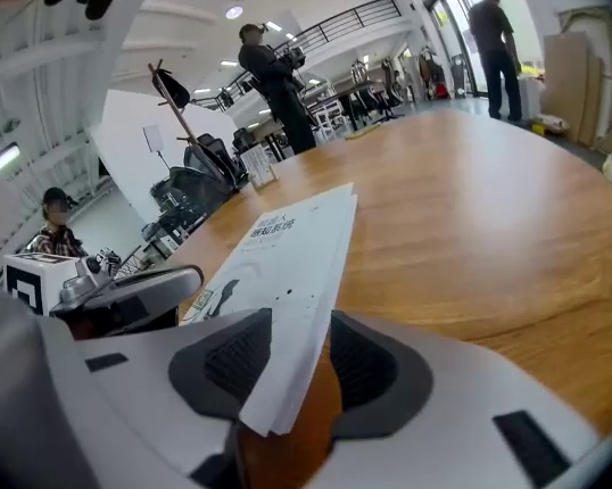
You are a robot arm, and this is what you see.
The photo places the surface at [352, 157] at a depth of 16.0 inches.
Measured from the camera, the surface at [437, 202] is 6.3 inches away.
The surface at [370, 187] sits 9.8 inches from the camera.
